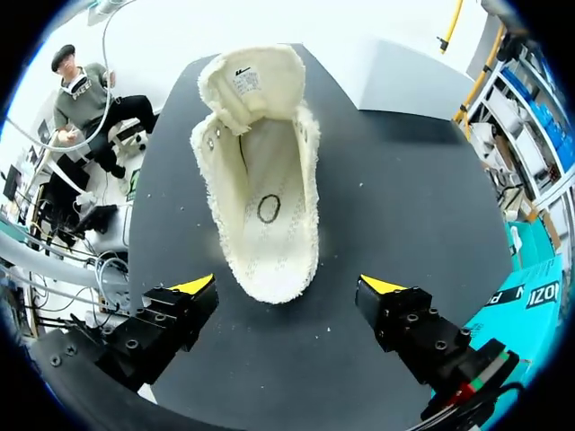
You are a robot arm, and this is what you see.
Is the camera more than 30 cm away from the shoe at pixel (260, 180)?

No.

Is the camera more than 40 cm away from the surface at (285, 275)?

No.

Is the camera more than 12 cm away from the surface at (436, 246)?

Yes.

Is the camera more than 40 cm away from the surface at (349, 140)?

No.

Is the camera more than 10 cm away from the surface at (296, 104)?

Yes.

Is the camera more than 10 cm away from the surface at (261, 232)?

Yes.

